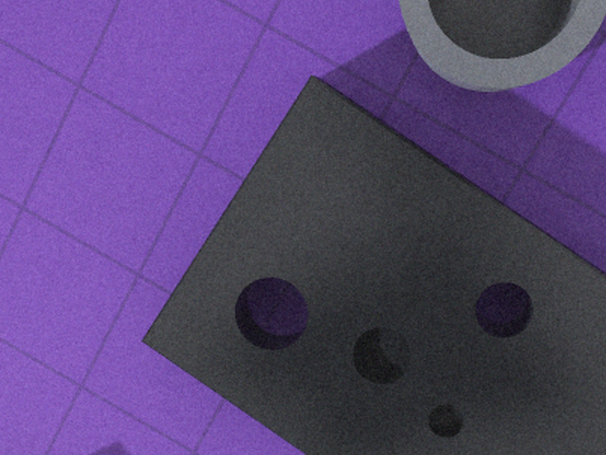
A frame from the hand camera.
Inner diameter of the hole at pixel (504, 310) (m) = 0.011
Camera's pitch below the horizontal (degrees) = 80
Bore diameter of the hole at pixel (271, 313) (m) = 0.015
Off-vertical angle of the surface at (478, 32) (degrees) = 90
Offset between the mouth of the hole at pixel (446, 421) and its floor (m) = 0.003
